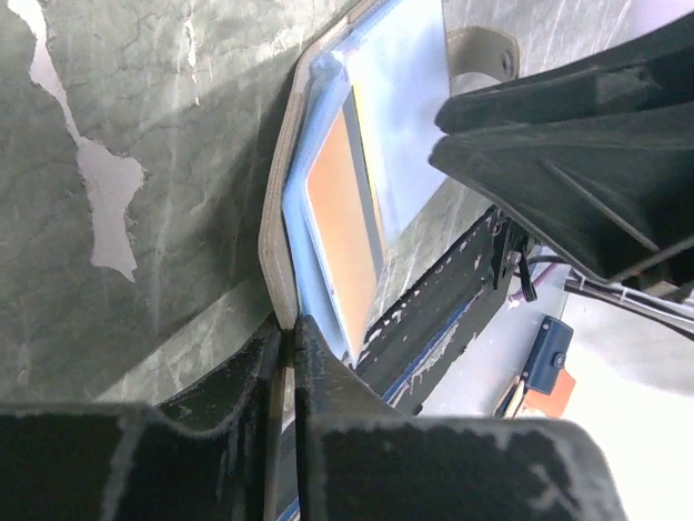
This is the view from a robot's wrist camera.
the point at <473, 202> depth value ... 32 cm.
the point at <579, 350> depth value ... 105 cm.
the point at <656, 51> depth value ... 16 cm.
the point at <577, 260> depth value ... 18 cm.
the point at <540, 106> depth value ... 18 cm.
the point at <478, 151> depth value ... 17 cm.
